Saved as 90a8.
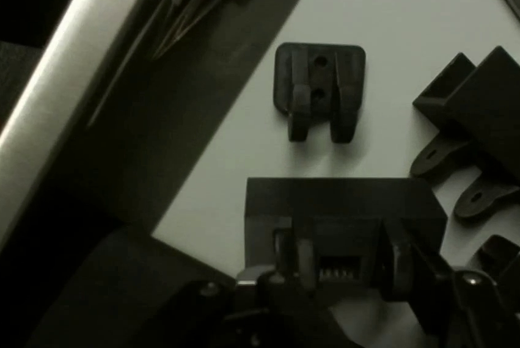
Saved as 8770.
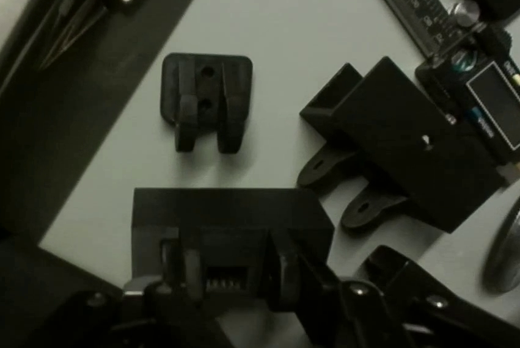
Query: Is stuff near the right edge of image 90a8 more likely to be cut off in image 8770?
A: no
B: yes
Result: A
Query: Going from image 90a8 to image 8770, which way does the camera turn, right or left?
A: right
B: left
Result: A
